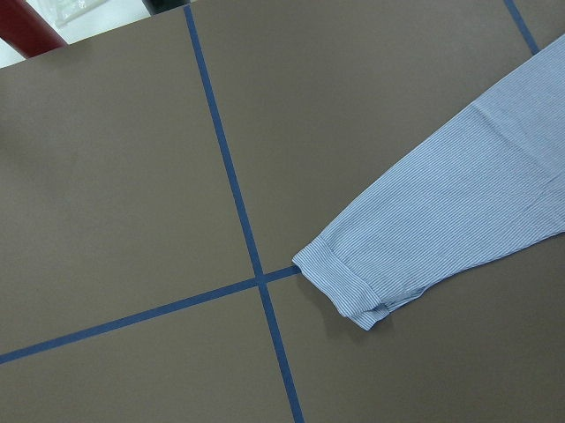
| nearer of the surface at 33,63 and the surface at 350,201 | surface at 350,201 |
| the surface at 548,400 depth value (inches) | 16.1 |
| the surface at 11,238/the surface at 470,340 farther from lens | surface at 11,238 |
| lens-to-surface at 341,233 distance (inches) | 18.5 |
